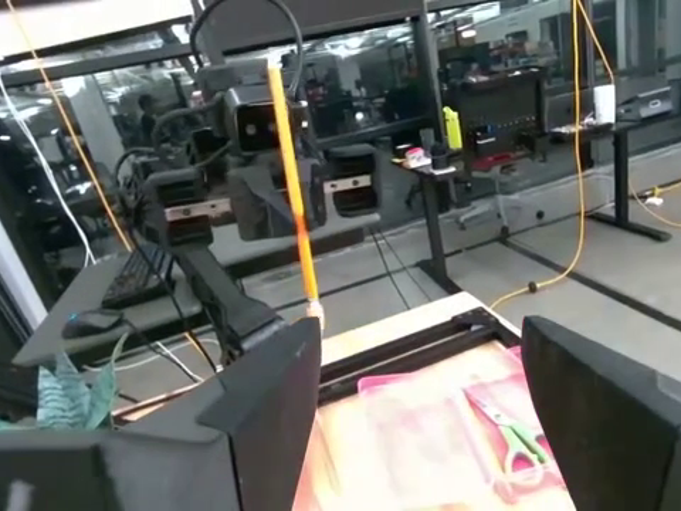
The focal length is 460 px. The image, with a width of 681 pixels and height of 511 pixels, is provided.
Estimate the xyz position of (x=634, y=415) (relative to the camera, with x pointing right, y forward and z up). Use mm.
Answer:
(43, 62, -23)

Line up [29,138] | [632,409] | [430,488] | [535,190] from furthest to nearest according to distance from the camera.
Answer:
1. [535,190]
2. [29,138]
3. [430,488]
4. [632,409]

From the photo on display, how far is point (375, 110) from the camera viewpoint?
12.254 ft

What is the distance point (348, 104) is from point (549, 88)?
1.630 m

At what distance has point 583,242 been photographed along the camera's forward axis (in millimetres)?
3037

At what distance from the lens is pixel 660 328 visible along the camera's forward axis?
198.3cm

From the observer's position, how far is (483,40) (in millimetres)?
3557

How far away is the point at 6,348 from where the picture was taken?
2.814 metres

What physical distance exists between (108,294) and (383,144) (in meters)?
3.014

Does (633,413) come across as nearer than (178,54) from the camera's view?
Yes

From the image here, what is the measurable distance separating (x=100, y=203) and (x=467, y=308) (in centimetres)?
343.9

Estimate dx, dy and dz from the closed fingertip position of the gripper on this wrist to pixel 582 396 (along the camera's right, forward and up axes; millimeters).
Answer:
(21, -32, -6)

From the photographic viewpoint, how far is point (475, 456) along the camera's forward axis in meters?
0.529

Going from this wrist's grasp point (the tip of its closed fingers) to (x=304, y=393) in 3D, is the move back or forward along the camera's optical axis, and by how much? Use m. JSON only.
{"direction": "back", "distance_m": 0.018}

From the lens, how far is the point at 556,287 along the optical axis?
8.338 feet

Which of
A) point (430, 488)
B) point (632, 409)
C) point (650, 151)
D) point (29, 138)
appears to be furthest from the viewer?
point (650, 151)

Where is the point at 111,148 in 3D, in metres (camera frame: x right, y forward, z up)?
(-1.674, 3.533, 0.788)

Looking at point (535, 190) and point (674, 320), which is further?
point (535, 190)

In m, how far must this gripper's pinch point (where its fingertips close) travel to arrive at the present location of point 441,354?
0.645

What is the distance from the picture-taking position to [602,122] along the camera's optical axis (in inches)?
100.59

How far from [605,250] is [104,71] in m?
3.620

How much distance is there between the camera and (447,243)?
11.537 feet

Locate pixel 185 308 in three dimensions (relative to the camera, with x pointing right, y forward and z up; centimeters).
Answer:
(-32.8, 101.4, -11.4)

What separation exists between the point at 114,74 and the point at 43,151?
73.4 cm

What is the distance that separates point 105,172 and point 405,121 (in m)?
2.327

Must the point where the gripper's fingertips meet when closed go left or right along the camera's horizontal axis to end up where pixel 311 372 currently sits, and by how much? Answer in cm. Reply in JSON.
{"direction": "left", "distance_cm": 2.7}
